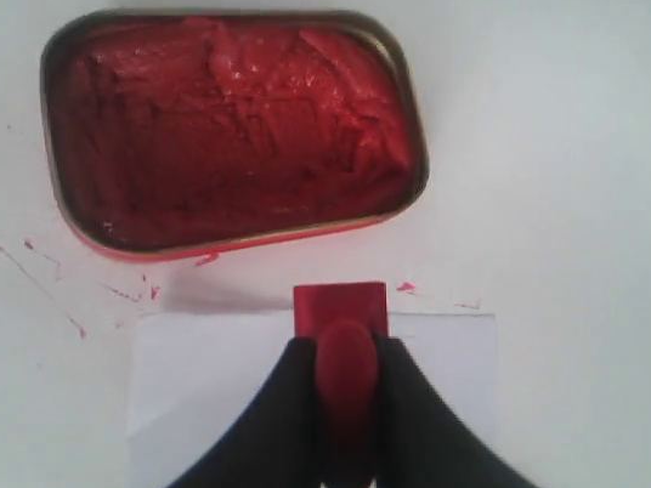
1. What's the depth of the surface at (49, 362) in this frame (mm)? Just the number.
201
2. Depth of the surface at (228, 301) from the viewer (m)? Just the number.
0.224
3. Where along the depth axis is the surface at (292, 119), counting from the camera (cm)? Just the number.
24.0
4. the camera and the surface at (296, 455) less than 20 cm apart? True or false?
True.
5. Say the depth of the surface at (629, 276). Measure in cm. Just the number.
28.3
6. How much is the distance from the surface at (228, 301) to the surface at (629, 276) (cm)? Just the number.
18.9
